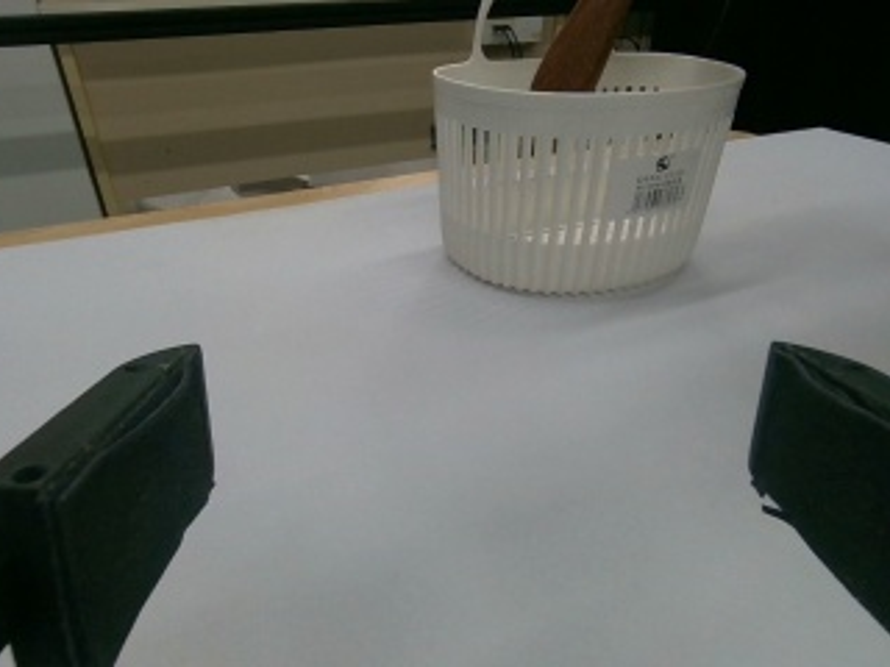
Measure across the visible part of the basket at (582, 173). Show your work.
Physical size ~ 14.1 cm
Opposite edges: (435, 147), (721, 147)
Apparent size = 721 - 435 = 286 px
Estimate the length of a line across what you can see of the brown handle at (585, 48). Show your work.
Physical size ~ 2.9 cm
Opposite edges: (558, 34), (607, 59)
Apparent size = sqrt((607 - 558)**2 + (59 - 34)**2) = 55 px
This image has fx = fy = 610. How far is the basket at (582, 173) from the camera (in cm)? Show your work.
Distance from the camera = focal length * physical size / apparent size = 610 * 14.1 / 286 = 30.1 cm
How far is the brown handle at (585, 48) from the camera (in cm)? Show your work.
Distance from the camera = focal length * physical size / apparent size = 610 * 2.9 / 55 = 32.2 cm
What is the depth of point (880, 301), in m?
0.30
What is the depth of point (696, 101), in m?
0.27
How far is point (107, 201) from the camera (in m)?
1.33
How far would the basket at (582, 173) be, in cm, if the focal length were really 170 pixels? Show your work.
Distance from the camera = focal length * physical size / apparent size = 170 * 14.1 / 286 = 8.4 cm
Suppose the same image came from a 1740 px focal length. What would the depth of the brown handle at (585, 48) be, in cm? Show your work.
Distance from the camera = focal length * physical size / apparent size = 1740 * 2.9 / 55 = 91.7 cm
